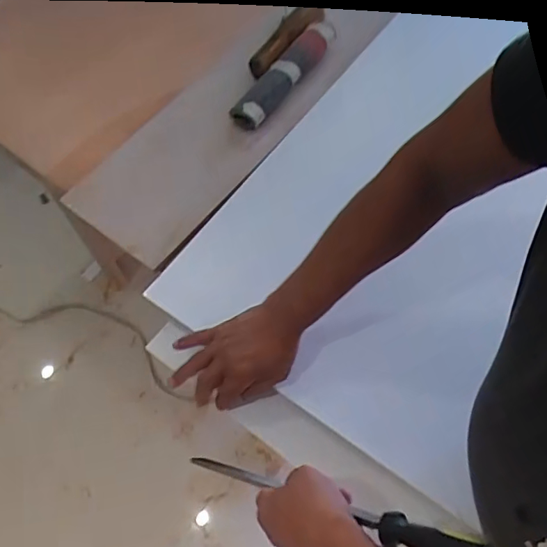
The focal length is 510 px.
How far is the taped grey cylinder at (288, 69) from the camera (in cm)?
86.5
